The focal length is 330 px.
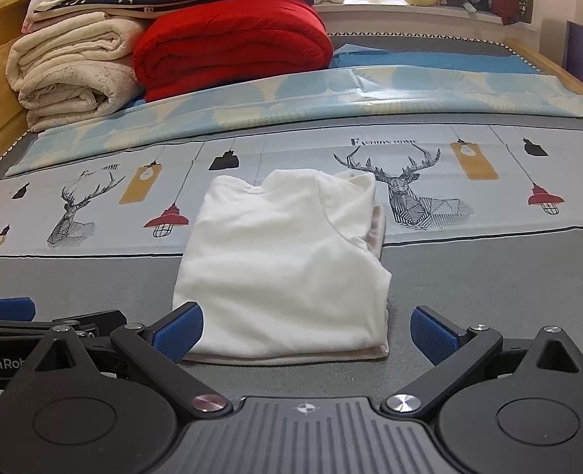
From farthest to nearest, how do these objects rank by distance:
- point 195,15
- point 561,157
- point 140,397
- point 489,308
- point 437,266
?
point 195,15 > point 561,157 > point 437,266 > point 489,308 > point 140,397

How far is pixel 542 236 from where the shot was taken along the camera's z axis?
37.8cm

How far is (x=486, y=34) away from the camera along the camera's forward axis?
106.2 centimetres

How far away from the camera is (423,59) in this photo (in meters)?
0.907

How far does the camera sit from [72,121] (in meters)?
0.914

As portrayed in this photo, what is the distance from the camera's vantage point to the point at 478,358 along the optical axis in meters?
0.070

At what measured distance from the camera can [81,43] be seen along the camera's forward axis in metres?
0.786

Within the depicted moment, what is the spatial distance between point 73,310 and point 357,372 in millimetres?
397

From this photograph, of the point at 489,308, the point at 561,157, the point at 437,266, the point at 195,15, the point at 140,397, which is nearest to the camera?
the point at 140,397

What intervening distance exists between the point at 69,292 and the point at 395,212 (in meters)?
0.509

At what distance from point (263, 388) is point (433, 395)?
0.902ft

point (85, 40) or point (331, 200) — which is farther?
point (85, 40)

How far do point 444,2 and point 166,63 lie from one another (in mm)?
1183

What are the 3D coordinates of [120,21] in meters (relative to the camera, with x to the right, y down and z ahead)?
(-0.545, -0.666, 0.767)

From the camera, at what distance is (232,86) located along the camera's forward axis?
847 mm

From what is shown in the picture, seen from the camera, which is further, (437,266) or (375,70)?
(375,70)

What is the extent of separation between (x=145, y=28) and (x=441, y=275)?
1.078m

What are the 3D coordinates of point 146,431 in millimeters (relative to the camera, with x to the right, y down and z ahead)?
(-26, 35, 48)

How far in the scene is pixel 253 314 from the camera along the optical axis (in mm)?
333

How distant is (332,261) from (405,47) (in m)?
1.065

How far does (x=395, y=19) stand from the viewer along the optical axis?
1104 millimetres

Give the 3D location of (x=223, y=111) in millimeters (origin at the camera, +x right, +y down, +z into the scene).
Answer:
(-167, -301, 744)

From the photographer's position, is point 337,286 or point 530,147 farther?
point 530,147
